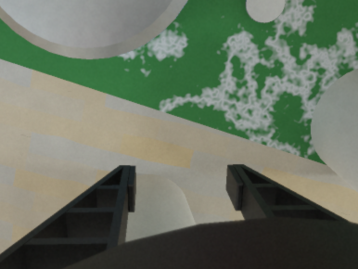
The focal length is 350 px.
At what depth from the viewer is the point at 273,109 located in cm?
23.2

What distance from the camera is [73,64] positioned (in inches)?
8.51

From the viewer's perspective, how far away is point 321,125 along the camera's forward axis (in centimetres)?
22.2

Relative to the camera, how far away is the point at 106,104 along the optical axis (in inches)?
8.91

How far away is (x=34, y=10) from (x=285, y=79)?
0.167 metres

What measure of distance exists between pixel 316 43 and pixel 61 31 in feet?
0.554

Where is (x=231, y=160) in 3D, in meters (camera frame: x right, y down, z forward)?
(0.036, 0.018, 0.244)

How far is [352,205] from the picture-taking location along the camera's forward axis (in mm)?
259

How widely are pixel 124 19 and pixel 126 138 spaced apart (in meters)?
0.137

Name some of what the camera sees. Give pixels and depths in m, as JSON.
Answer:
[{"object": "coin", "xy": [265, 2], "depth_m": 0.208}]

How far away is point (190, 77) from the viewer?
0.730ft

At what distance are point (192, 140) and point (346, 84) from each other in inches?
3.99

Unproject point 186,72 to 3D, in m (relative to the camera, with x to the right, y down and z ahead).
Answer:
(0.005, -0.040, 0.221)

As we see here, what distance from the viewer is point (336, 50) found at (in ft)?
0.727

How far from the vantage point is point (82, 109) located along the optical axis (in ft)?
0.744
